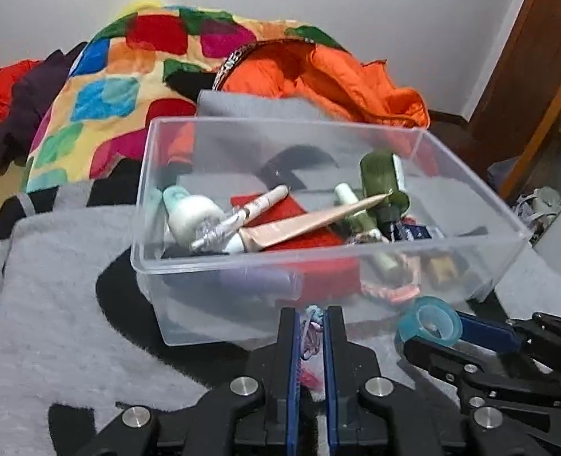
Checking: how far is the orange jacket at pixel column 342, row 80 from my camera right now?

Roughly 51.0 centimeters.

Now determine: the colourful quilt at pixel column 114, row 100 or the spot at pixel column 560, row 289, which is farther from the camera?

The colourful quilt at pixel column 114, row 100.

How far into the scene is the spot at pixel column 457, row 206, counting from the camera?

Roughly 28.2 centimeters.

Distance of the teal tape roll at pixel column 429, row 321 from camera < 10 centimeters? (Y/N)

N.

